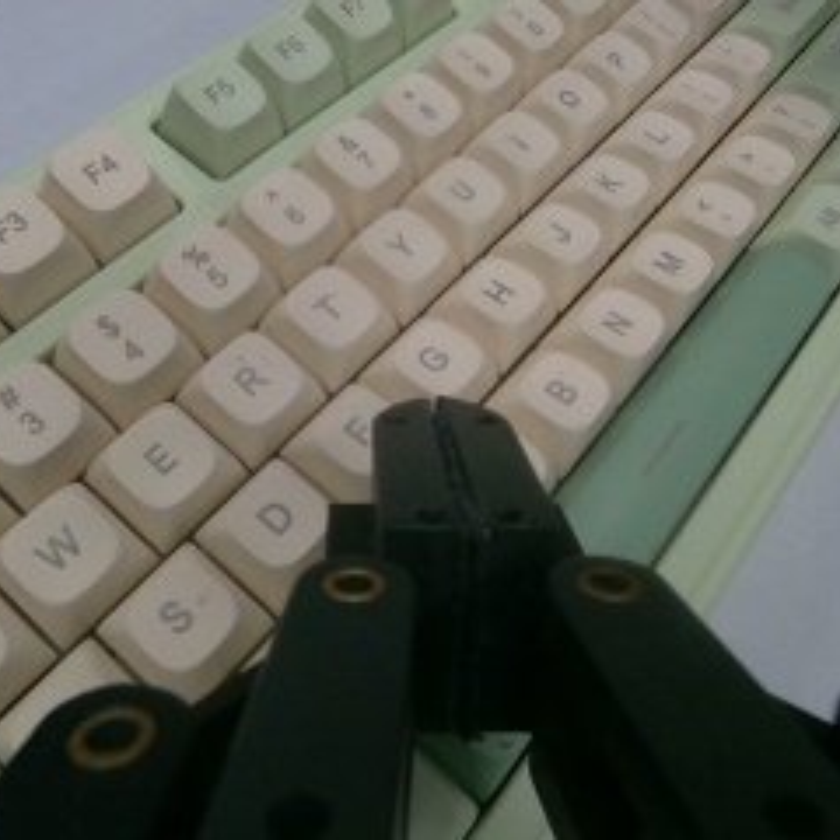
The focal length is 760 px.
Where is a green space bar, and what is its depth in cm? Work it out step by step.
Position in the image: (659, 449)
Edges: (652, 371), (740, 429)
Size in pixels = sqrt((740 - 652)^2 + (429 - 371)^2) = 105 px
Actual size ≈ 1.7 cm
Depth = focal length * actual size / size in pixels = 760 * 1.7 / 105 = 12.3 cm
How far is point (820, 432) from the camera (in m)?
0.158
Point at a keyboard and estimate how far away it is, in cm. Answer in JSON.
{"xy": [547, 208], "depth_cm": 14.4}
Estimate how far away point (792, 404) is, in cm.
13.4
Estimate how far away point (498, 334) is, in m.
0.129
